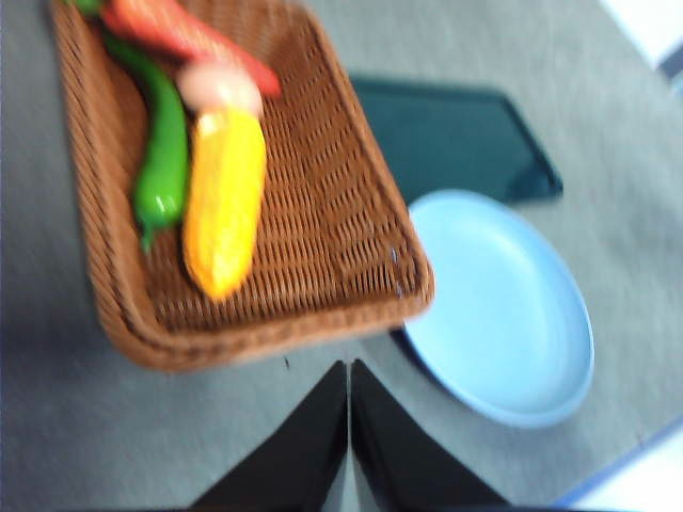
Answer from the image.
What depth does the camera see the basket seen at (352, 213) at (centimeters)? 35.7 centimeters
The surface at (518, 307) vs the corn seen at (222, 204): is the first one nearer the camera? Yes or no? No
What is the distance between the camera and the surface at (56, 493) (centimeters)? 23.3 centimeters
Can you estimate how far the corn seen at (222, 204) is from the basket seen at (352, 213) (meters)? 0.106 meters
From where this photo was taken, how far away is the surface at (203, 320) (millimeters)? 297 millimeters
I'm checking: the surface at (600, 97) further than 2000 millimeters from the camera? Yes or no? No
